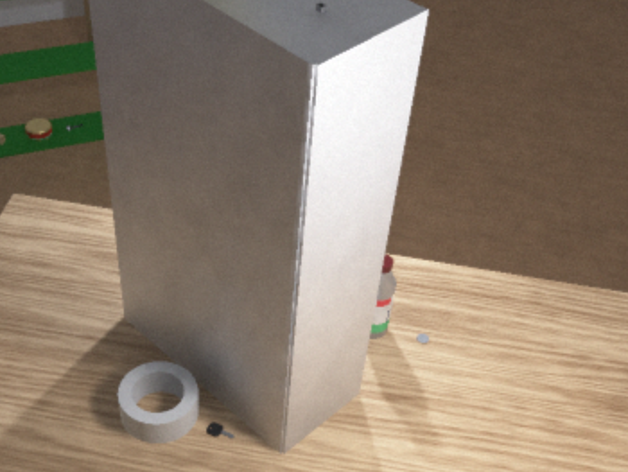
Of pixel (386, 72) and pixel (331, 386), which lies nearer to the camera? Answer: pixel (386, 72)
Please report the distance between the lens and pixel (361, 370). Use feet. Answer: 4.5
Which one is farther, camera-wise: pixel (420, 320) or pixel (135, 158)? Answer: pixel (420, 320)
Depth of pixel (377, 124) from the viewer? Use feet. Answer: 3.3
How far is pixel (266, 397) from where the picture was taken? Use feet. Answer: 4.1
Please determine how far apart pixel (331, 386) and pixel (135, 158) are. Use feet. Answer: 1.4
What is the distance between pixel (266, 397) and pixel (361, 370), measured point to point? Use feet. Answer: 0.6
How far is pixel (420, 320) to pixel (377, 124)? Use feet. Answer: 1.9
